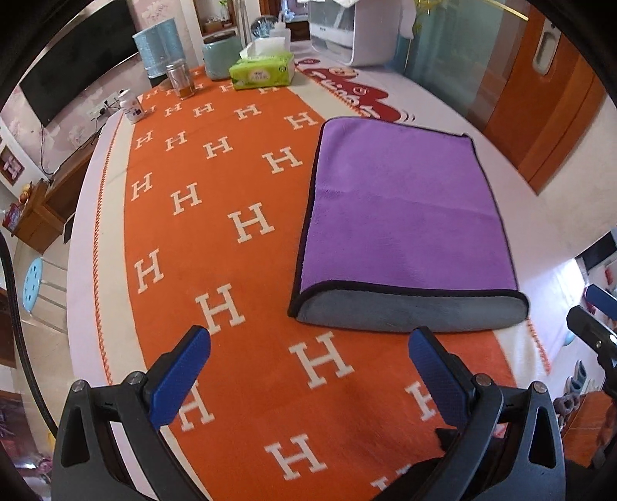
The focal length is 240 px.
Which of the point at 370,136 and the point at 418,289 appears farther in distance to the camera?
the point at 370,136

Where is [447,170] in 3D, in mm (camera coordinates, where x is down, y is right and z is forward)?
(-139, 215, 297)

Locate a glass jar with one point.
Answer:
(181, 78)

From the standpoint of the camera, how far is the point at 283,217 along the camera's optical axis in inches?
10.76

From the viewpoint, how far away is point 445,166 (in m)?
0.300

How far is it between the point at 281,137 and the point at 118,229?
297 millimetres

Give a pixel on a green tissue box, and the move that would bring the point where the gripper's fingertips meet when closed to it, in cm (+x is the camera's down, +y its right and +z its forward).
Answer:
(262,71), offset (-43.8, -9.4, 24.8)

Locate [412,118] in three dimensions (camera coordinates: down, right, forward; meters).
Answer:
(-0.274, 0.202, 0.362)

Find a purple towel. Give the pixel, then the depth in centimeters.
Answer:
[405,215], 26.3 centimeters

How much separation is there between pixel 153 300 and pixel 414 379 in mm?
300

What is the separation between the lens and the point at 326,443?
0.175 meters

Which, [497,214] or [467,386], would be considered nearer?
[467,386]

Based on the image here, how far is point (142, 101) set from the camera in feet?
1.614

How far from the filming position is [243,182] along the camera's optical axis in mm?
300

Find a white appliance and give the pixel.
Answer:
(358,30)

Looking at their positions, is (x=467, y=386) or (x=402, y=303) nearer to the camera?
(x=467, y=386)

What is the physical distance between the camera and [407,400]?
18.7 centimetres

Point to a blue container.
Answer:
(160,48)

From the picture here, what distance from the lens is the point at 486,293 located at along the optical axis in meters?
0.206

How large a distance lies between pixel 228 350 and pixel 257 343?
30 millimetres

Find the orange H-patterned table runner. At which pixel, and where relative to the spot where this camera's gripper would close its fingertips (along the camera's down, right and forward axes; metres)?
(216, 239), offset (-0.060, -0.107, 0.135)

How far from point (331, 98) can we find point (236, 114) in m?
0.186

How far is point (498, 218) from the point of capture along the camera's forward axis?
0.859 ft
